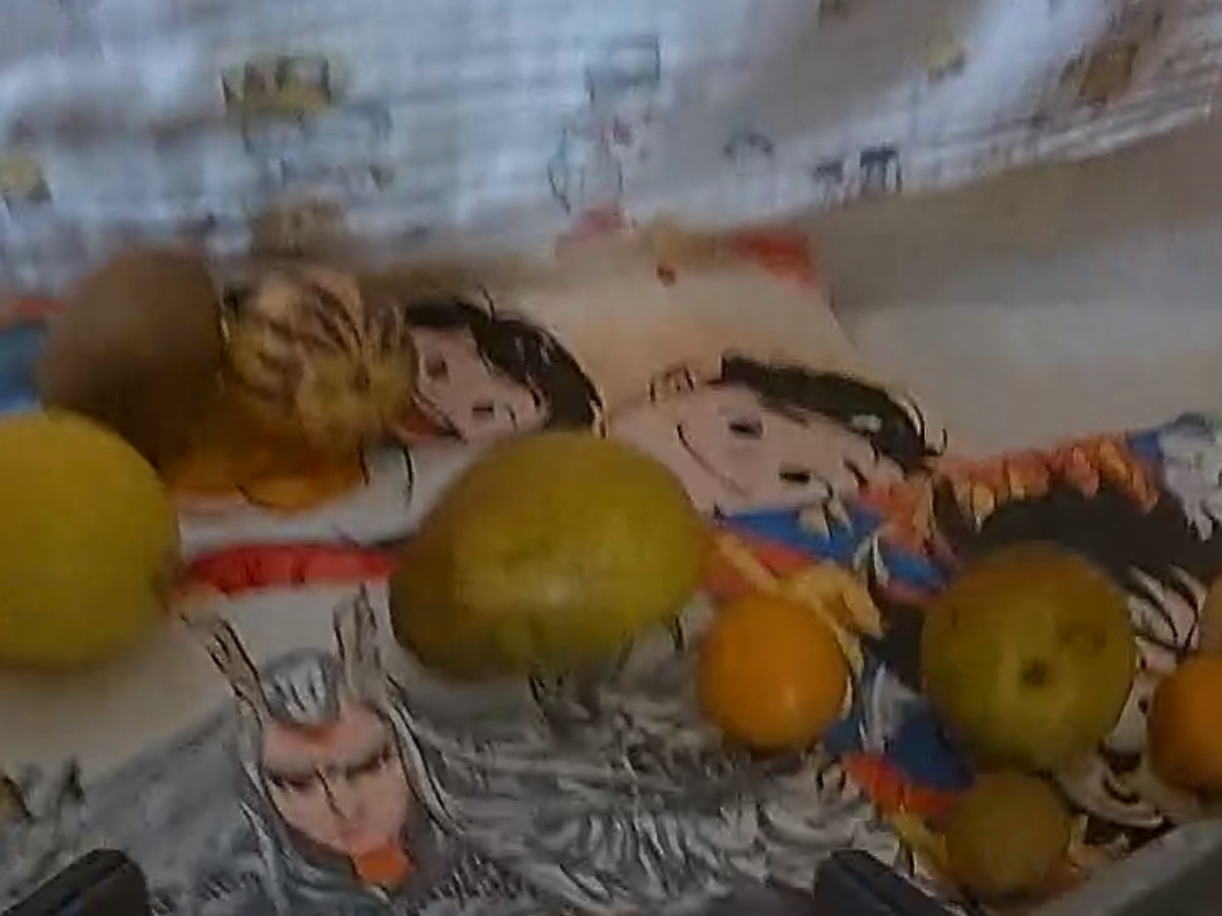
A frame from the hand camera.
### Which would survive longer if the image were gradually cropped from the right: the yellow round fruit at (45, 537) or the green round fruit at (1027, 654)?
The yellow round fruit

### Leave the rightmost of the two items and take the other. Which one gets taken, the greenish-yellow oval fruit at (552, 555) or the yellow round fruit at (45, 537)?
The yellow round fruit

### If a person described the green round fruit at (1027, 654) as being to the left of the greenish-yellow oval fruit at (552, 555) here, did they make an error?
Yes

